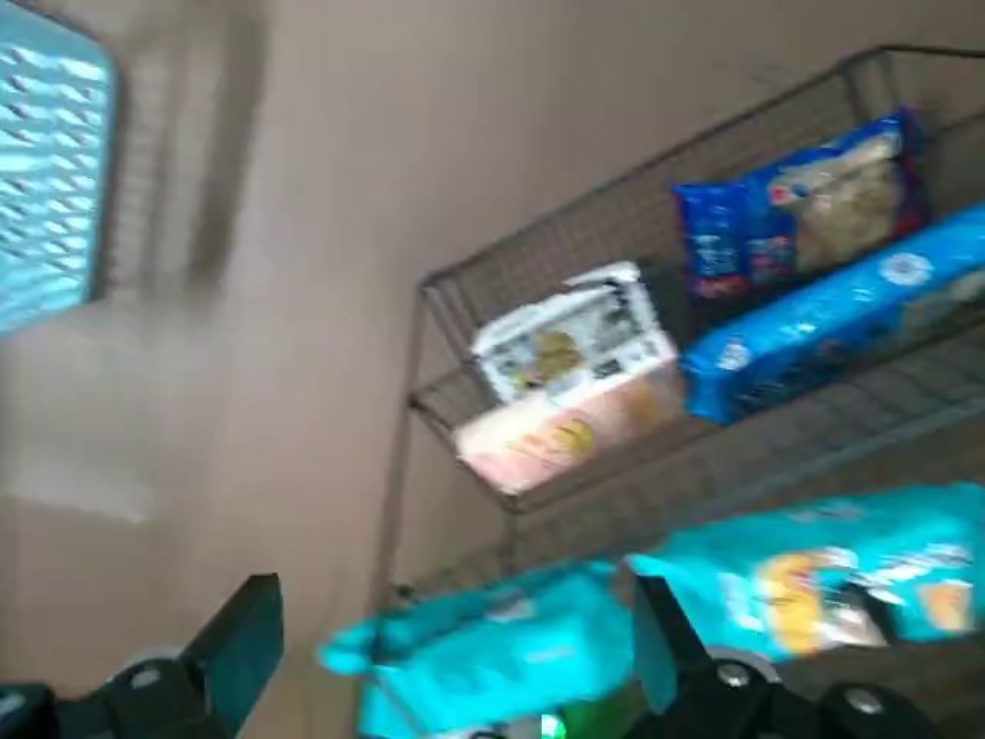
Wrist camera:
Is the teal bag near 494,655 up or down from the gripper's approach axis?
Down.
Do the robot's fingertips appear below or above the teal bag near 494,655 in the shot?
Above.
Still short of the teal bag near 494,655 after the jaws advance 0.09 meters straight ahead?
No.
